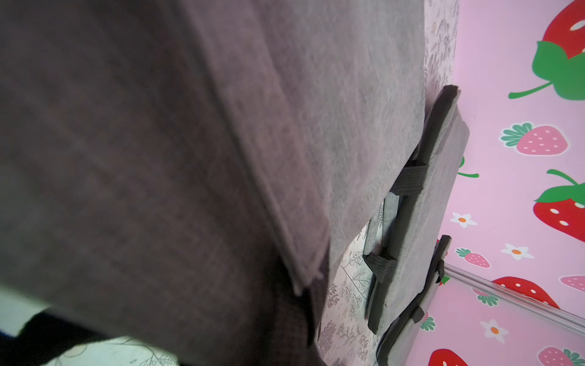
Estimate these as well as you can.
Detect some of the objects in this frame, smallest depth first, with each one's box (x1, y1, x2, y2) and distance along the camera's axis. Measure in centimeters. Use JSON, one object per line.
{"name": "folded gray storage box", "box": [364, 86, 469, 334], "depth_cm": 29.6}
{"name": "gray fabric storage box", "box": [376, 235, 451, 366], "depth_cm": 48.9}

